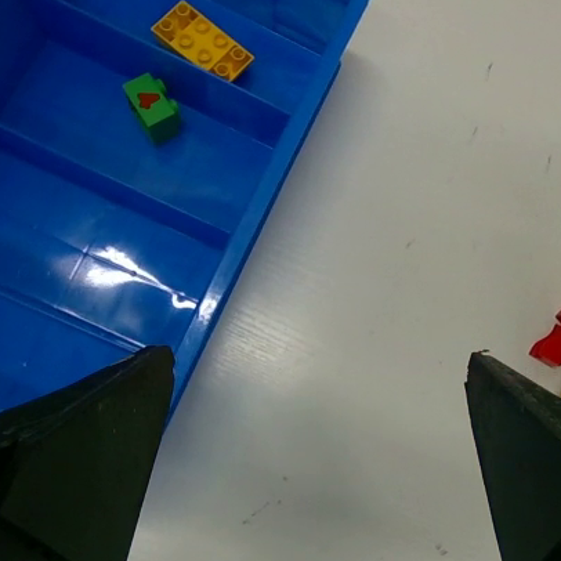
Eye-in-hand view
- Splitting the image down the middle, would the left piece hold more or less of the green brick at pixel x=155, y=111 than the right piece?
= more
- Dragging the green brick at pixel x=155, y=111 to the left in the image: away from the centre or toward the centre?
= away from the centre
